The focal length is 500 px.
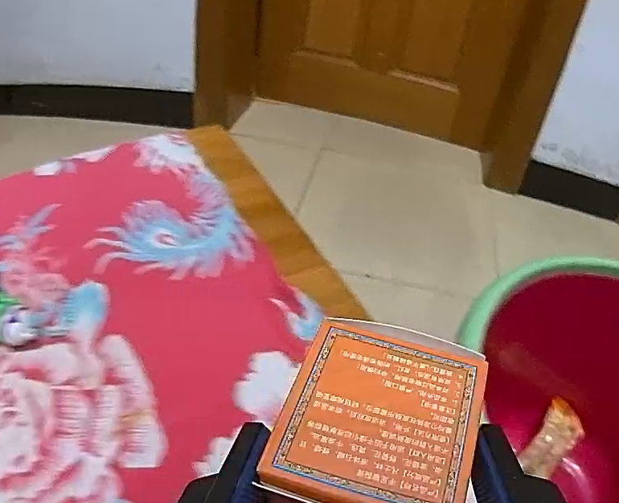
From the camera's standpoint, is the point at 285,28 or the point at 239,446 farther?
the point at 285,28

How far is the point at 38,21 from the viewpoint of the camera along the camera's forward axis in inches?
51.90

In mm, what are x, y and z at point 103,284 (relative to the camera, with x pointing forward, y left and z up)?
(256, 114, -16)

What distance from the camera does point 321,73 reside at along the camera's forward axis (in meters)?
1.53

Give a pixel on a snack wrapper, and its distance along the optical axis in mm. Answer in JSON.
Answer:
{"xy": [556, 433], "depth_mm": 427}

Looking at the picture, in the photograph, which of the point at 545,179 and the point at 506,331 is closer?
the point at 506,331

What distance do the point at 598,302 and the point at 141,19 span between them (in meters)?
1.39

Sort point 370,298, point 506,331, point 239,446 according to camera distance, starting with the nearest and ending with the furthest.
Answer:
point 239,446 → point 506,331 → point 370,298

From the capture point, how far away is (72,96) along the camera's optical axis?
1.48 meters

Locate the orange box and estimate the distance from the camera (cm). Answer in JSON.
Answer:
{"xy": [375, 441], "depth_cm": 9.8}

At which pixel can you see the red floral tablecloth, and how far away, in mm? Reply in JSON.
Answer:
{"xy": [10, 425], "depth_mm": 188}

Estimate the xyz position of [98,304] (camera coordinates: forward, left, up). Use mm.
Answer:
(246, 112, -26)

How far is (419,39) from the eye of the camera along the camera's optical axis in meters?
1.38

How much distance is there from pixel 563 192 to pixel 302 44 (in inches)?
36.47

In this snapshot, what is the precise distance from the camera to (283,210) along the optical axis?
1.042 ft

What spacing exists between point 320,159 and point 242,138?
0.25 m

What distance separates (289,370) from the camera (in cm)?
22.4

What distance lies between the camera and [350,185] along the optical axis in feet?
4.32

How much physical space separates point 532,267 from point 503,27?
1.23 meters

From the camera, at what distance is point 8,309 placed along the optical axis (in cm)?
21.6
